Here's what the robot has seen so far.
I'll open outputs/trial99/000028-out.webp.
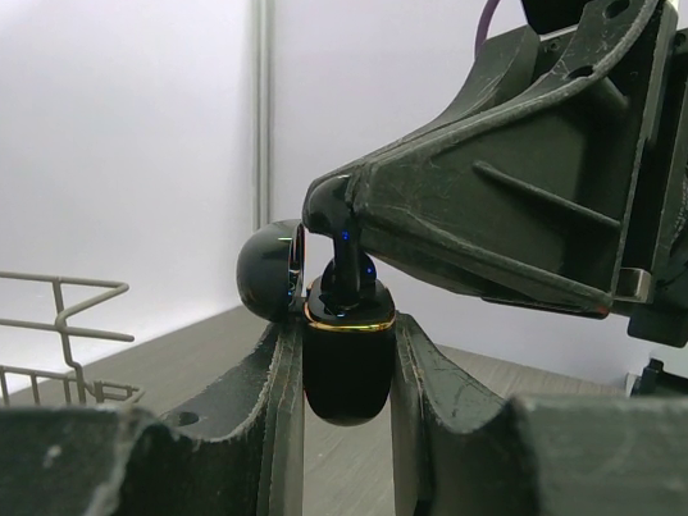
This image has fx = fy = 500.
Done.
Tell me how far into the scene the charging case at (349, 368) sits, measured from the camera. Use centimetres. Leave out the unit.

11.9

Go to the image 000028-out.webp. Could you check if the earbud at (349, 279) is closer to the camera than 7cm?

no

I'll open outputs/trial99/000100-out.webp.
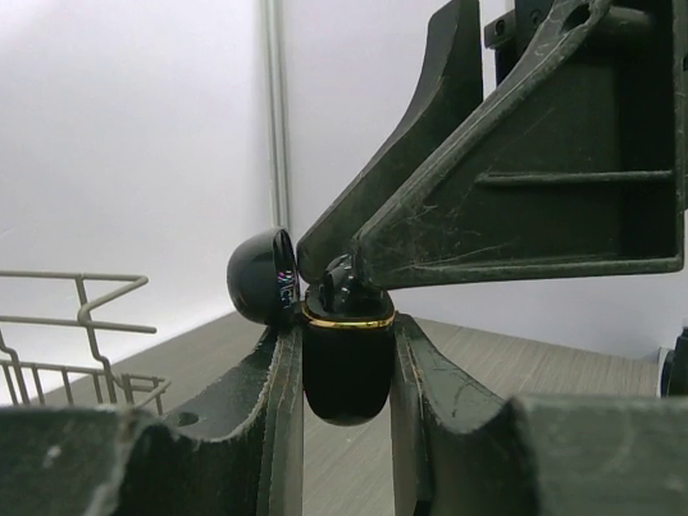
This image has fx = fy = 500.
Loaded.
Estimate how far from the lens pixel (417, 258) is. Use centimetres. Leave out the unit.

11.4

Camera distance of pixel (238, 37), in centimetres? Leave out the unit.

93.3

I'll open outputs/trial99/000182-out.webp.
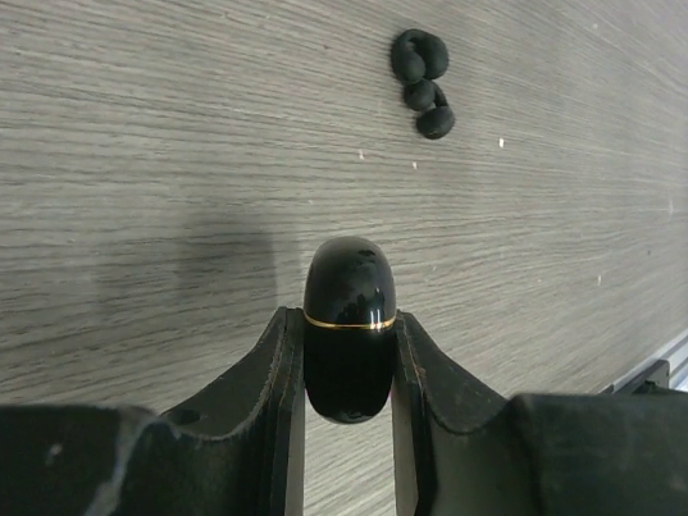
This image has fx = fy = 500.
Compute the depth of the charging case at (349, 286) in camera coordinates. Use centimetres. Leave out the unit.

11.5

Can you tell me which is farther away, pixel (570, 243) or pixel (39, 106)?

pixel (570, 243)

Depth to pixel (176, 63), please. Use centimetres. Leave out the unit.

14.6

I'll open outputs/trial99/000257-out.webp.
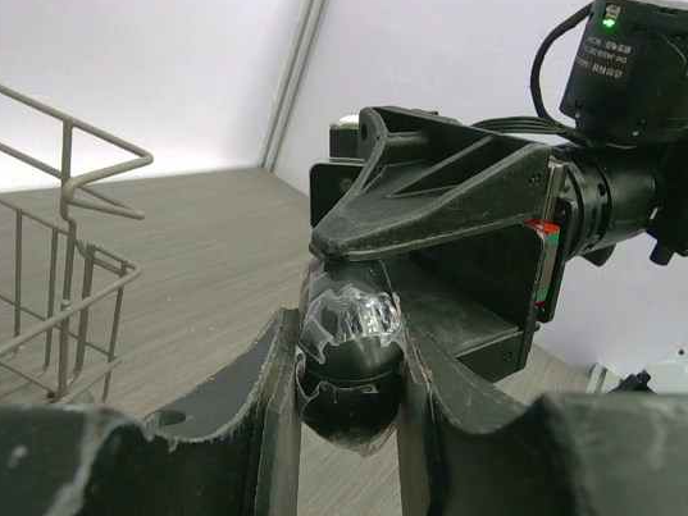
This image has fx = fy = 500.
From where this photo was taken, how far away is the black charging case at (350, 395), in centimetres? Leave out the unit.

10.6

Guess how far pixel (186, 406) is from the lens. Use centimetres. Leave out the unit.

8.1

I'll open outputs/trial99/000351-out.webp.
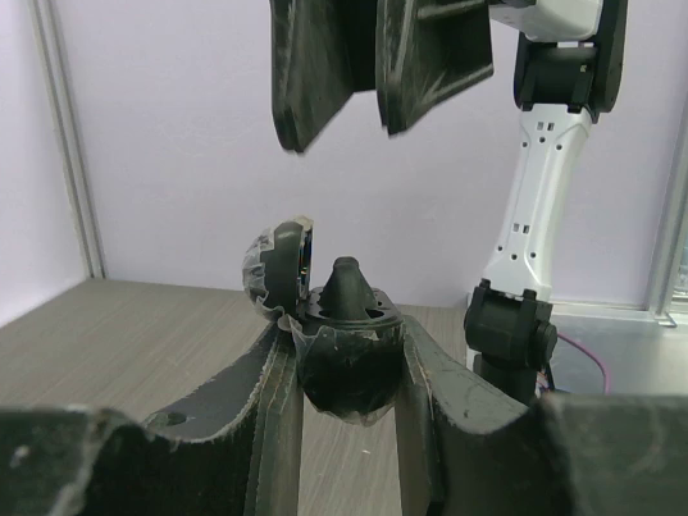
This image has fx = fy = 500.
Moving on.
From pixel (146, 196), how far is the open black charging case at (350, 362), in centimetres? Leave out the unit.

90.1

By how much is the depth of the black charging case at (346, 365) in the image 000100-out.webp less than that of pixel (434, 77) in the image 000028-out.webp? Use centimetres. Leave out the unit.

71.7

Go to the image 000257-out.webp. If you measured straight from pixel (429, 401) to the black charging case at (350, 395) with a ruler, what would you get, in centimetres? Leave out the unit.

2.7

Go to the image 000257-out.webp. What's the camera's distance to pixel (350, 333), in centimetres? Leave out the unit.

10.6

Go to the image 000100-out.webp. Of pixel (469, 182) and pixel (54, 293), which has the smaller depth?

pixel (469, 182)

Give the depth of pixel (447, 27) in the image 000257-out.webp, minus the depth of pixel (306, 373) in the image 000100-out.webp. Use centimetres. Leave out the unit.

67.7

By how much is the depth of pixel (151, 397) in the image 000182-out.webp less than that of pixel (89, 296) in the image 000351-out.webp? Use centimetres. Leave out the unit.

76.5

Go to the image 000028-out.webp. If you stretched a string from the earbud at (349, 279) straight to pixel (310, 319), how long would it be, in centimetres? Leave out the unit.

1.3

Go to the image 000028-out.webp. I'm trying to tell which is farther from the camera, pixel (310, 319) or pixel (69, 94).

pixel (69, 94)

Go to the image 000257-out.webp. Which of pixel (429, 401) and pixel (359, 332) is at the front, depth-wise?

pixel (429, 401)

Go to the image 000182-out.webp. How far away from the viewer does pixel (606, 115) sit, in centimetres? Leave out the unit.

39.2

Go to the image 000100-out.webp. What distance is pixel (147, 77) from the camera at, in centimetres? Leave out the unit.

79.1

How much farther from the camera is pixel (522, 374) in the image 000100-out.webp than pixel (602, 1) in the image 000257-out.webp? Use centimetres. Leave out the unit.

48.3

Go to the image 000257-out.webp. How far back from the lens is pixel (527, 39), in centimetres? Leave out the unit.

73.0

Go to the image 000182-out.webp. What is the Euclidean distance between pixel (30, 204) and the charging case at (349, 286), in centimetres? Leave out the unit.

7.9

